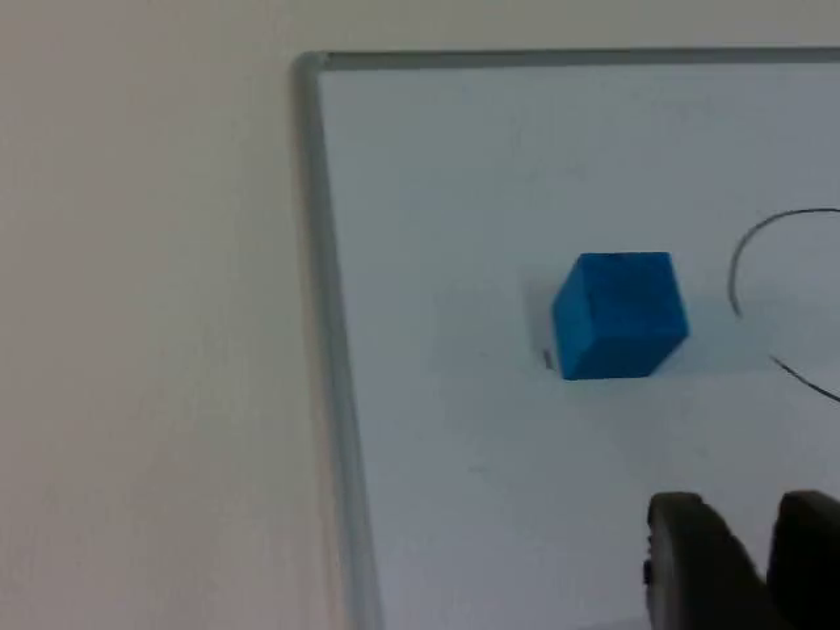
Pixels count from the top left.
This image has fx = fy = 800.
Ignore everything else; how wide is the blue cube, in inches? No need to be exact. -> 3 in or so.
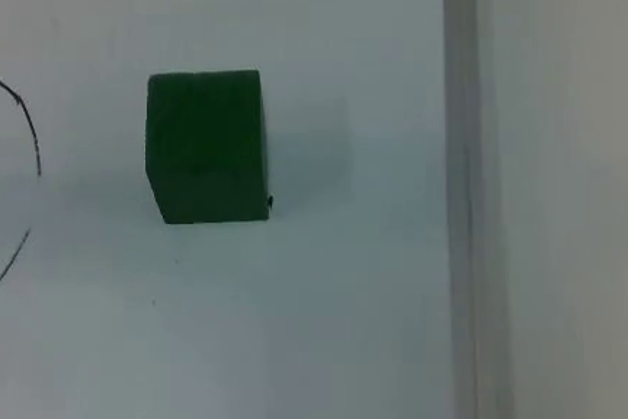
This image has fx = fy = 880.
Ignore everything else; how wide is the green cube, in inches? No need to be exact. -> 2 in or so.
